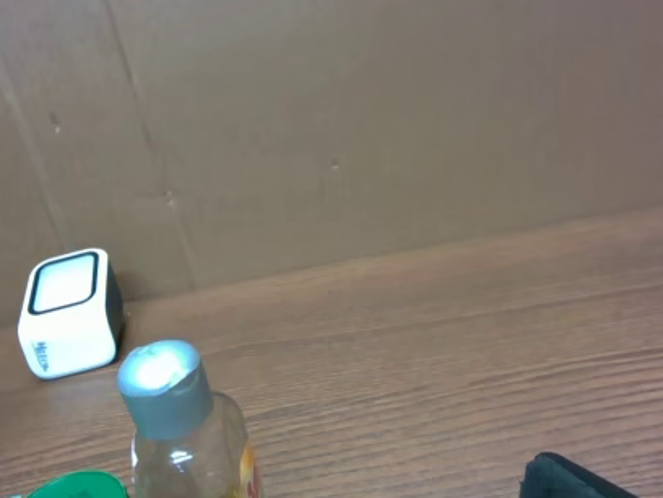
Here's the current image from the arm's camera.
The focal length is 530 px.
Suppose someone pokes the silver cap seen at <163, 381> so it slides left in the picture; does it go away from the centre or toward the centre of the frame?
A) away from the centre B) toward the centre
A
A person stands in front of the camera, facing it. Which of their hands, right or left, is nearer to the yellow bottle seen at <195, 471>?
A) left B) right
B
